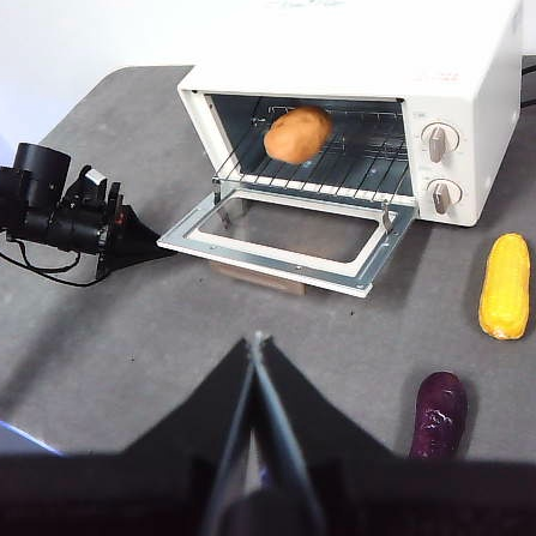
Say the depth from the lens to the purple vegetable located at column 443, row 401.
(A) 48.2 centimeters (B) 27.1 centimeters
(A)
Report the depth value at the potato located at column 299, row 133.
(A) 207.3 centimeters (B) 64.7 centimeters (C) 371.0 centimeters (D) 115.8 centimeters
(B)
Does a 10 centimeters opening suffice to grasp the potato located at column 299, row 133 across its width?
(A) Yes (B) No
(A)
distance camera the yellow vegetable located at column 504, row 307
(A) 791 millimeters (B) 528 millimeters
(B)
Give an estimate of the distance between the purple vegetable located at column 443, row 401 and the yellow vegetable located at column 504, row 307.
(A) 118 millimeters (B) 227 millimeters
(A)
